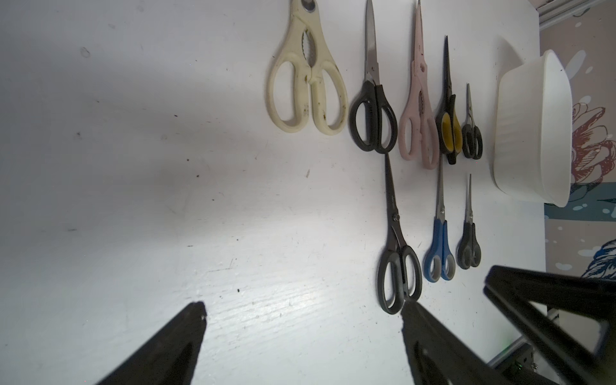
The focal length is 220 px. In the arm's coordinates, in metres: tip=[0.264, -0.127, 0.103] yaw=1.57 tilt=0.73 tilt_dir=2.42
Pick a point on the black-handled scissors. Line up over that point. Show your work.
Black-handled scissors: pixel (371, 98)
Going straight down, the gripper lands at: (247, 261)
Error right in the image ~ 0.130 m
Error up in the image ~ 0.150 m
Image right, in the arm's axes = (cos(yaw), sin(yaw)) = (cos(1.57), sin(1.57)) = (0.001, 1.000)
Image up, in the arm's axes = (-sin(yaw), cos(yaw)) = (-1.000, 0.001)
Move = error right * image right + error up * image up = 0.130 * (0.001, 1.000) + 0.150 * (-1.000, 0.001) = (-0.150, 0.130) m
Target = tip + move = (0.264, -0.127) + (-0.150, 0.130) = (0.114, 0.003) m
Length of the move = sqrt((-0.150)**2 + 0.130**2) = 0.198 m
Lined up already (within 0.02 m)? 0.198 >= 0.02, so no
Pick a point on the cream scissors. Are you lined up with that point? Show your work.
Cream scissors: pixel (292, 56)
Going straight down, the gripper lands at: (247, 261)
Error right in the image ~ 0.034 m
Error up in the image ~ 0.164 m
Image right, in the arm's axes = (cos(yaw), sin(yaw)) = (cos(1.57), sin(1.57)) = (0.001, 1.000)
Image up, in the arm's axes = (-sin(yaw), cos(yaw)) = (-1.000, 0.001)
Move = error right * image right + error up * image up = 0.034 * (0.001, 1.000) + 0.164 * (-1.000, 0.001) = (-0.164, 0.034) m
Target = tip + move = (0.264, -0.127) + (-0.164, 0.034) = (0.100, -0.093) m
Length of the move = sqrt((-0.164)**2 + 0.034**2) = 0.167 m
Lined up (within 0.02 m)? 0.167 >= 0.02, so no
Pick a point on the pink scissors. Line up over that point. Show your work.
Pink scissors: pixel (418, 113)
Going straight down, the gripper lands at: (247, 261)
Error right in the image ~ 0.216 m
Error up in the image ~ 0.151 m
Image right, in the arm's axes = (cos(yaw), sin(yaw)) = (cos(1.57), sin(1.57)) = (0.001, 1.000)
Image up, in the arm's axes = (-sin(yaw), cos(yaw)) = (-1.000, 0.001)
Move = error right * image right + error up * image up = 0.216 * (0.001, 1.000) + 0.151 * (-1.000, 0.001) = (-0.151, 0.216) m
Target = tip + move = (0.264, -0.127) + (-0.151, 0.216) = (0.113, 0.089) m
Length of the move = sqrt((-0.151)**2 + 0.216**2) = 0.264 m
Lined up already (within 0.02 m)? 0.264 >= 0.02, so no
